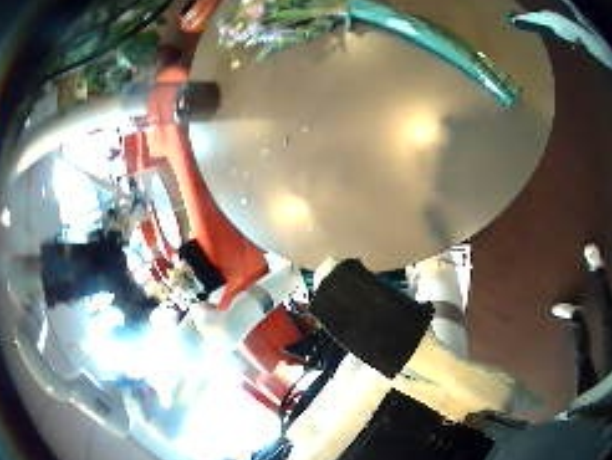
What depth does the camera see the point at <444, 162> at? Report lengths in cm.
21.5cm
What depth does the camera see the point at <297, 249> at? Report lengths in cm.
45.6cm
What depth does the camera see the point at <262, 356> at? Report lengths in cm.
159.6cm
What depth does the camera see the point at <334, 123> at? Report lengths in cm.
29.4cm
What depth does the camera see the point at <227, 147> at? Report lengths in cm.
48.0cm
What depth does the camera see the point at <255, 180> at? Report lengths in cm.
45.8cm
